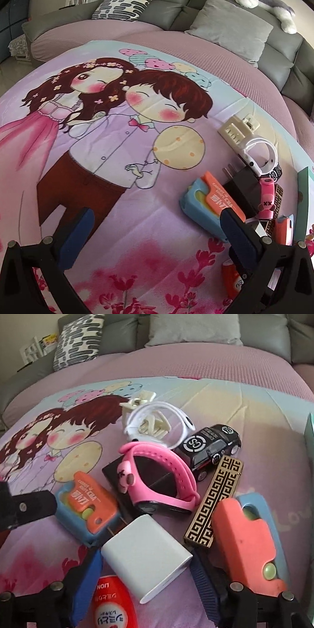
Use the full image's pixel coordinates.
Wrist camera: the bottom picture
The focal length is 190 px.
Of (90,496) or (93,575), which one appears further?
(90,496)

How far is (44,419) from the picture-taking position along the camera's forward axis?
0.32 meters

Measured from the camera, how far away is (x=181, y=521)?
0.432 feet

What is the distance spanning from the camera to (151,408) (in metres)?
0.16

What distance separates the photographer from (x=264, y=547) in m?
0.09

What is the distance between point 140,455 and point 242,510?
0.249 feet

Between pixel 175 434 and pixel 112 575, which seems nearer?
pixel 112 575

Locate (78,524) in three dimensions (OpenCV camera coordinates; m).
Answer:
(-0.059, 0.039, 0.127)

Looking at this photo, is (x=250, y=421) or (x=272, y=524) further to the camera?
(x=250, y=421)

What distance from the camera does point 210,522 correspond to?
117 millimetres

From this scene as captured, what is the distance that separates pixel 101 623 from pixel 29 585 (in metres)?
0.09

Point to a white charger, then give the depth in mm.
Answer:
[146,556], 95 mm

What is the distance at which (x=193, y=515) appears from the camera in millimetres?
132

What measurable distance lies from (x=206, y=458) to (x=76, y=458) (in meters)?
0.15

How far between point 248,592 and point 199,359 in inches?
20.22

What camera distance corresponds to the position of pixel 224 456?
0.15 meters

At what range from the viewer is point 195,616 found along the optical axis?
0.08 m

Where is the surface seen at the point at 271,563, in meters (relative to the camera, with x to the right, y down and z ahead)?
(0.066, 0.048, 0.080)
